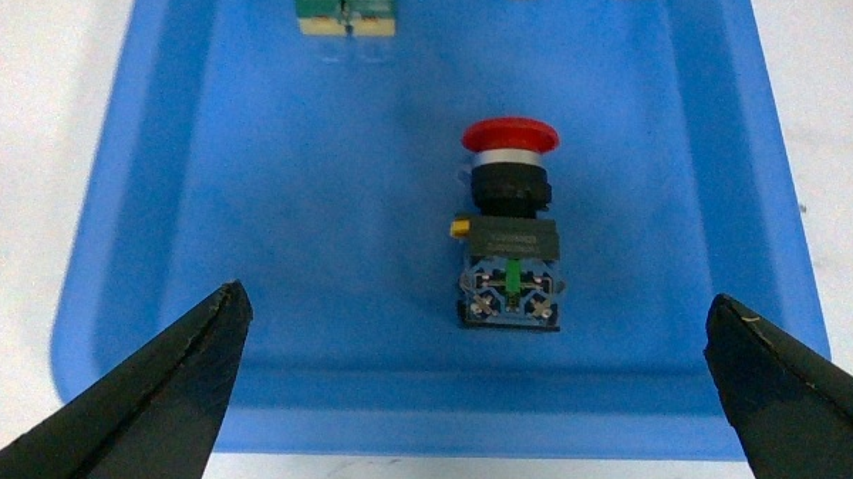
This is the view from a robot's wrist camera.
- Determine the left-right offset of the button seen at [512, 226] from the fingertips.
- Right by 0.025 m.
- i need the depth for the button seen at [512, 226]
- 0.202 m.
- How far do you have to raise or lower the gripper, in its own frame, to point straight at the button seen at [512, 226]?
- Down by 0.049 m.
